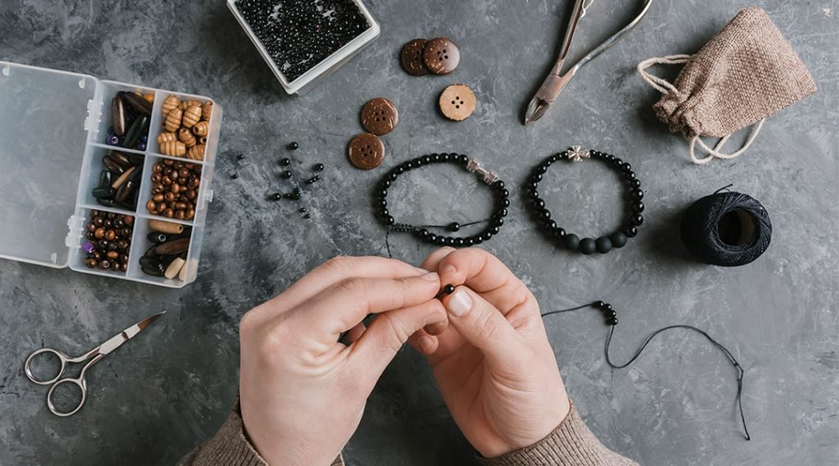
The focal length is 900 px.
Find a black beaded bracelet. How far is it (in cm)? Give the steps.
Pixel: (454, 225)
Edge pixels: (374, 197), (510, 205)
Span in the image = sqrt((510 - 374)^2 + (205 - 197)^2) = 136 px
Physical span ≈ 8.0 cm
Distance from the camera = focal length * physical span / span in the image = 900 * 8.0 / 136 = 52.9 cm
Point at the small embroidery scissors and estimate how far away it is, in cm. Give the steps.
Pixel: (79, 359)
Edge pixels: (37, 383), (165, 311)
Span in the image = sqrt((165 - 37)^2 + (383 - 311)^2) = 147 px
Physical span ≈ 8.7 cm
Distance from the camera = focal length * physical span / span in the image = 900 * 8.7 / 147 = 53.3 cm
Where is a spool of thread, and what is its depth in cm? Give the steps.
Pixel: (727, 228)
Edge pixels: (682, 228), (771, 229)
Span in the image = sqrt((771 - 682)^2 + (229 - 228)^2) = 89 px
Physical span ≈ 5.0 cm
Distance from the camera = focal length * physical span / span in the image = 900 * 5.0 / 89 = 50.6 cm
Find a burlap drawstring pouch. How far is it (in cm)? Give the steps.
Pixel: (730, 83)
Edge pixels: (663, 121), (792, 47)
Span in the image = sqrt((792 - 663)^2 + (121 - 47)^2) = 149 px
Physical span ≈ 8.7 cm
Distance from the camera = focal length * physical span / span in the image = 900 * 8.7 / 149 = 52.6 cm
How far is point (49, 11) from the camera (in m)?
0.544
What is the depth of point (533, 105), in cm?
52.7
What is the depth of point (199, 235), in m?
0.530
